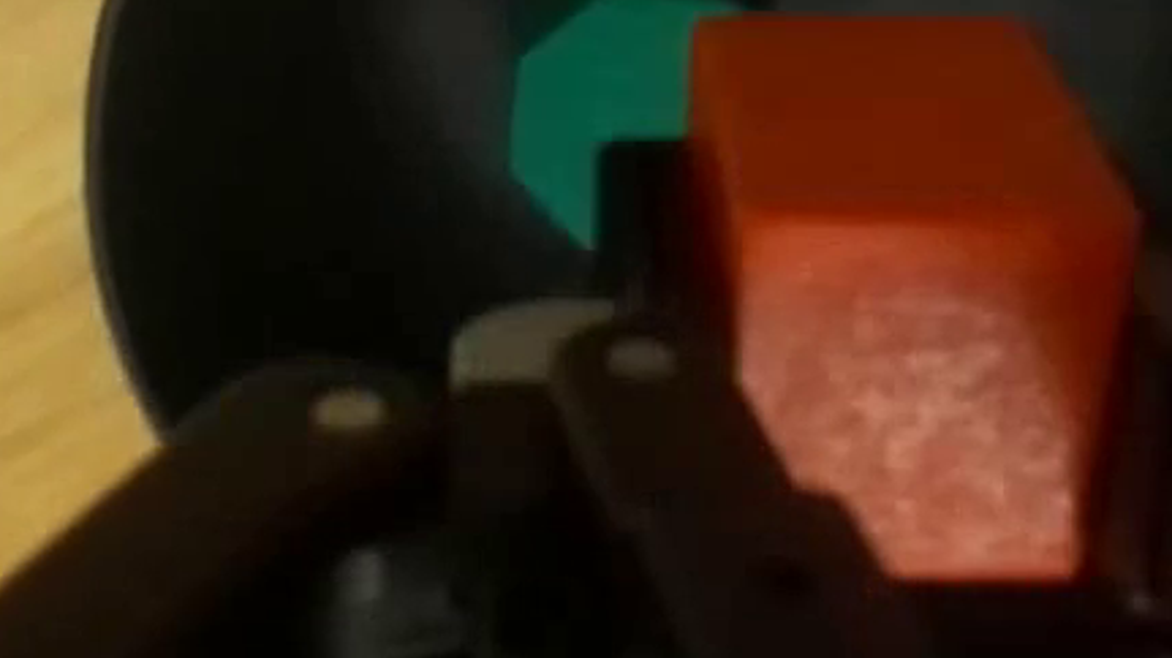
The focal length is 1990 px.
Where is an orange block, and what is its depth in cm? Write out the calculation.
Position in the image: (909, 186)
Edges: (726, 294), (1125, 303)
Span in pixels = sqrt((1125 - 726)**2 + (303 - 294)**2) = 399 px
Real span ~ 2.9 cm
Distance from the camera = focal length * real span / span in pixels = 1990 * 2.9 / 399 = 14.5 cm
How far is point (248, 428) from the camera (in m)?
0.117
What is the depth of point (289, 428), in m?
0.117
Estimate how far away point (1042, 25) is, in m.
0.297
